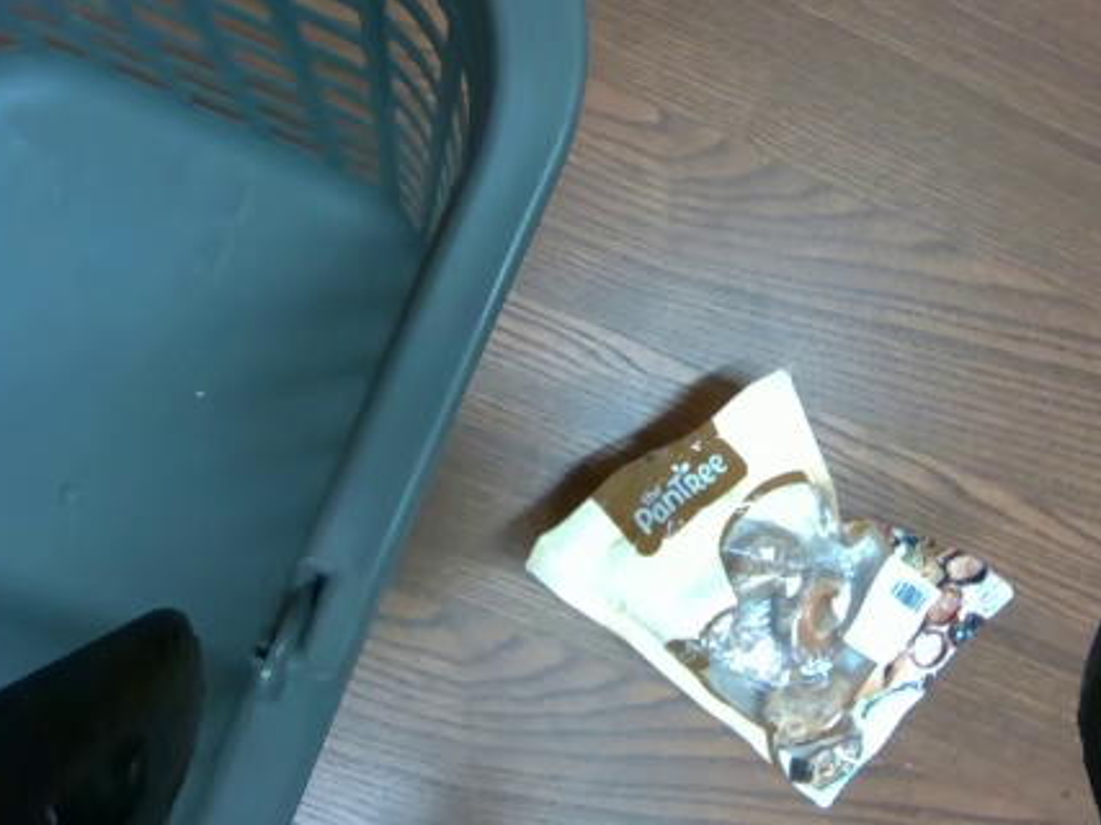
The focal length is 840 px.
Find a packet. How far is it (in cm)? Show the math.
Pixel: (795, 609)
Edges: (643, 459), (914, 702)
Size in the image = √((914 - 643)² + (702 - 459)²) = 364 px
Actual size ≈ 19.4 cm
Distance = focal length · actual size / size in the image = 840 · 19.4 / 364 = 44.8 cm
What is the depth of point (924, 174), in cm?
47.6
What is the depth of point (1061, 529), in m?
0.476
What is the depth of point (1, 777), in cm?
6.7
